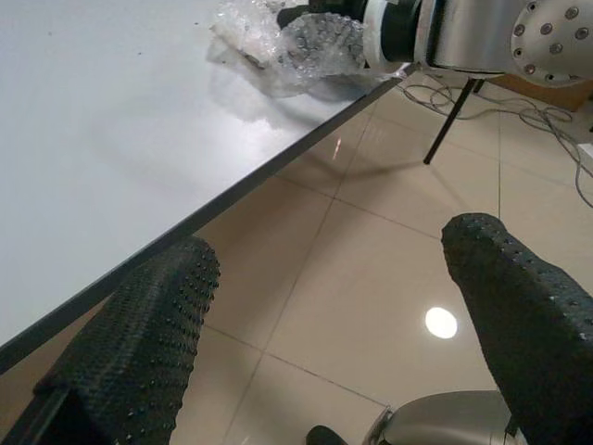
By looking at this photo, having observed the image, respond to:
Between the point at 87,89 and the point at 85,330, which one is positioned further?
the point at 87,89

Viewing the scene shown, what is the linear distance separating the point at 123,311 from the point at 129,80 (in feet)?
0.767

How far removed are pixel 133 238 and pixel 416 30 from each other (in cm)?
20.8

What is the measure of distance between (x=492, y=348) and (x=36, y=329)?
171 mm

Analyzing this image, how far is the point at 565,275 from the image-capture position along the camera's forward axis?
73 millimetres

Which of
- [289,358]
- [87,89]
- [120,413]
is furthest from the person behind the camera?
[289,358]

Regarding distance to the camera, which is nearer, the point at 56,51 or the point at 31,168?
the point at 31,168

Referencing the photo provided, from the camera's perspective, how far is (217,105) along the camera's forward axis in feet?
0.835

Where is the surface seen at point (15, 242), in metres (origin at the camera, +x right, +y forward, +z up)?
(-0.131, 0.172, -0.009)

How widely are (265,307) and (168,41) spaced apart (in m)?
0.668

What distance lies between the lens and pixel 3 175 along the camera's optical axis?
0.628 ft

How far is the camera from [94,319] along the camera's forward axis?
66mm

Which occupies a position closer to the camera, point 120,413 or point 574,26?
point 120,413

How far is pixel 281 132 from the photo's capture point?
250 millimetres

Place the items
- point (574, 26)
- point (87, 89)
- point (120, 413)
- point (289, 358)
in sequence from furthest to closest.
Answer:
point (289, 358) > point (87, 89) > point (574, 26) > point (120, 413)

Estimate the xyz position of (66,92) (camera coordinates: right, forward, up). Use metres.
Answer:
(-0.147, 0.235, 0.082)

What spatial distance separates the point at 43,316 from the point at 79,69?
175mm

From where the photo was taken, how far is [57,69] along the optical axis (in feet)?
0.809

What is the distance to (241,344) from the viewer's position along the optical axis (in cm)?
82.0

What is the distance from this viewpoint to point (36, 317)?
15.5 centimetres

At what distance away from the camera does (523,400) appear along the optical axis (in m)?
0.067

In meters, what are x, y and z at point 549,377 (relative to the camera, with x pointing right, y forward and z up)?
(0.041, 0.062, -0.025)
